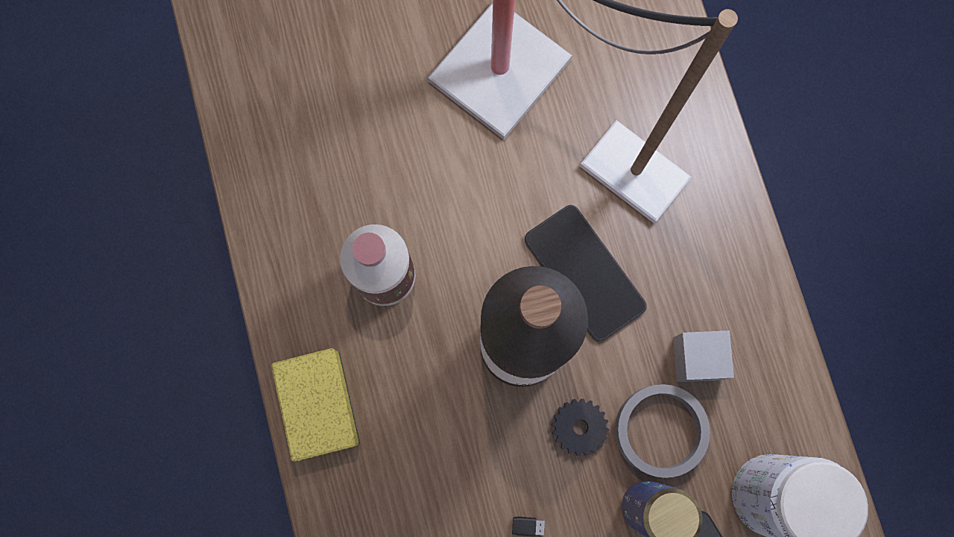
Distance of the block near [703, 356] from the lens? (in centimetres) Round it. Around 92 centimeters.
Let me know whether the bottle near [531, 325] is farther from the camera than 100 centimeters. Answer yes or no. No.
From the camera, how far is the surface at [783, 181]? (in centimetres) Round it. 185 centimeters or so.
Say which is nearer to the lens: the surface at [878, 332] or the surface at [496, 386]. Going with the surface at [496, 386].
